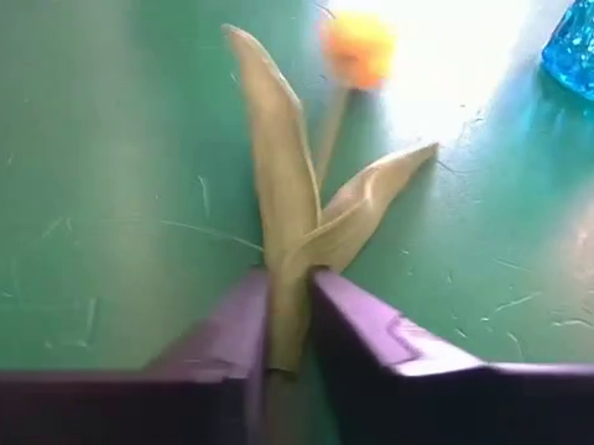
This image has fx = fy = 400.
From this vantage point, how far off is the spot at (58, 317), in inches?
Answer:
~3 in
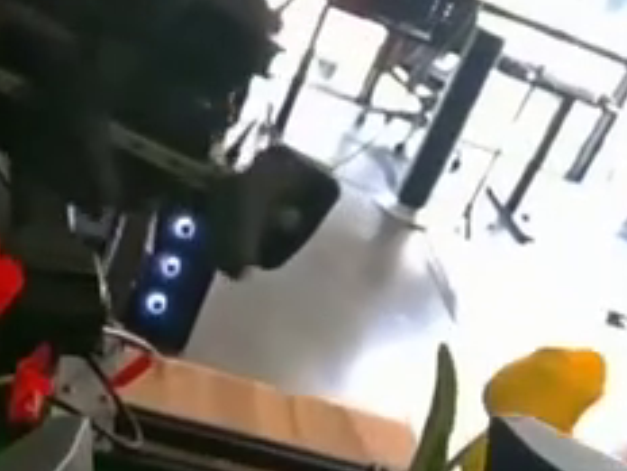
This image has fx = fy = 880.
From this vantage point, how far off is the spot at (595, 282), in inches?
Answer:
~166 in
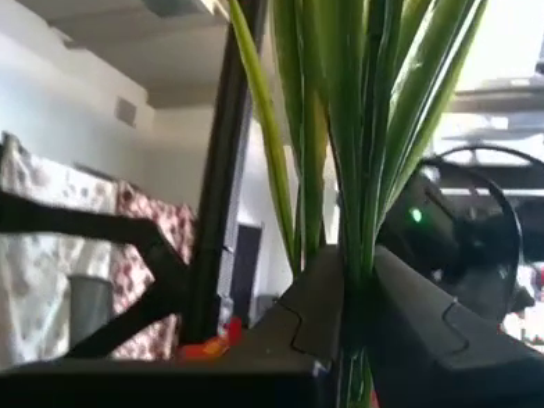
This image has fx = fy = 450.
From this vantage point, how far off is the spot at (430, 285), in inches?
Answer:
~3 in
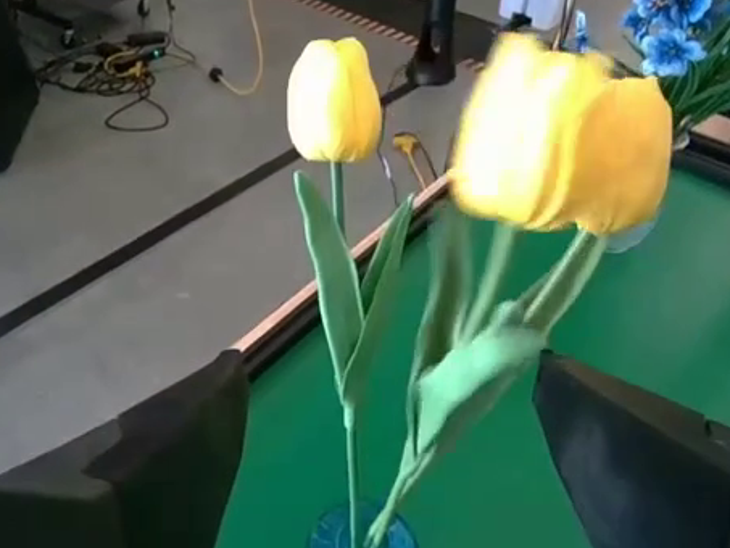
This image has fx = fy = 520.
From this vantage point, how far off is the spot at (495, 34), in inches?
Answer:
~118 in
